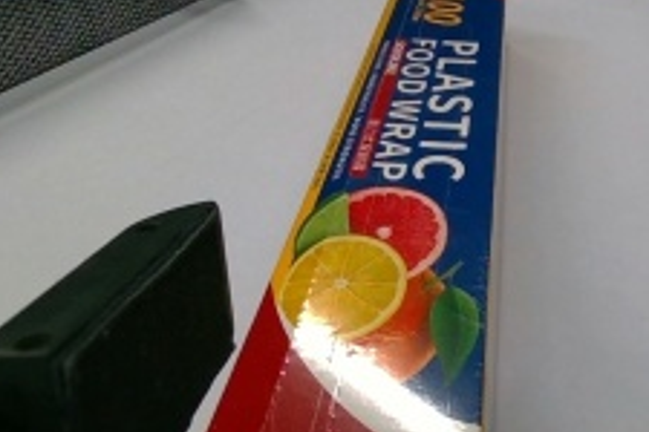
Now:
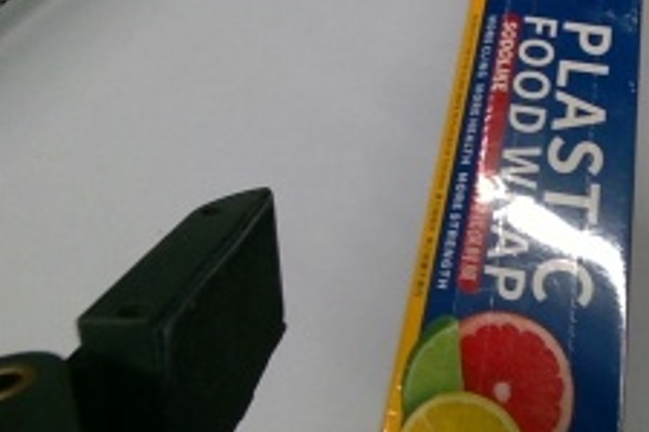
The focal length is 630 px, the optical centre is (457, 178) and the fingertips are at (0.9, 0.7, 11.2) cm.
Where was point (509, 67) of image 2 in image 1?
[398, 62]
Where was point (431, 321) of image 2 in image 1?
[325, 197]
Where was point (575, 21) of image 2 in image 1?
[451, 39]
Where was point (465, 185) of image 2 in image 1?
[359, 123]
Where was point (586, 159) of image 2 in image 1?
[459, 104]
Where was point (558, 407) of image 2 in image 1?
[434, 239]
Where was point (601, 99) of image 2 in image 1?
[471, 75]
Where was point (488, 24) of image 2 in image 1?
[384, 45]
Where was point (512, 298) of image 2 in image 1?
[395, 179]
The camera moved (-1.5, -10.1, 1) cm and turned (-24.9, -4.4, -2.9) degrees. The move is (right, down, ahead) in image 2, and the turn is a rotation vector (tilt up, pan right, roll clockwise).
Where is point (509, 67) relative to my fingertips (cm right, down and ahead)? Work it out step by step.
Match in image 1: (398, 62)
Lens distortion: small
Corrected for the turn = (398, 62) rotated by (24.9, 4.4, 2.9) degrees = (455, -270)
Parallax in y = -270 - 67 = -337 px
Pixels from centre = -270 - 178 = -448 px
Depth = (focal length * move down - pixels from centre * move ahead) / parallax = (630 * (-10.1) - (-448) * 1) / (-337) = (-6363 - (-448)) / (-337) = -5915 / (-337) = 17.6 cm
Right of the camera = (x - centre x) * depth / focal length = (509 - 457) * 17.6 / 630 = 1.5 cm
Down from the camera = (y - centre y) * depth / focal length = (67 - 178) * 17.6 / 630 = -3.1 cm
Offset = (right, down, depth) - fingertips = (1.5, -3.1, 17.6) - (0.9, 0.7, 11.2) = (0.6, -3.8, 6.4) cm
Between the fingers? no
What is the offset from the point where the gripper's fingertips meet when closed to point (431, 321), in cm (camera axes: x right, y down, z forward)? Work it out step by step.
Match in image 1: (325, 197)
Lens distortion: small
Corrected for the turn = (325, 197) rotated by (24.9, 4.4, 2.9) degrees = (373, -96)
Parallax in y = -96 - 321 = -417 px
Pixels from centre = -96 - 178 = -274 px
Depth = (focal length * move down - pixels from centre * move ahead) / parallax = (630 * (-10.1) - (-274) * 1) / (-417) = (-6363 - (-274)) / (-417) = -6089 / (-417) = 14.6 cm
Right of the camera = (x - centre x) * depth / focal length = (431 - 457) * 14.6 / 630 = -0.6 cm
Down from the camera = (y - centre y) * depth / focal length = (321 - 178) * 14.6 / 630 = 3.3 cm
Offset = (right, down, depth) - fingertips = (-0.6, 3.3, 14.6) - (0.9, 0.7, 11.2) = (-1.5, 2.6, 3.4) cm
Between the fingers? no
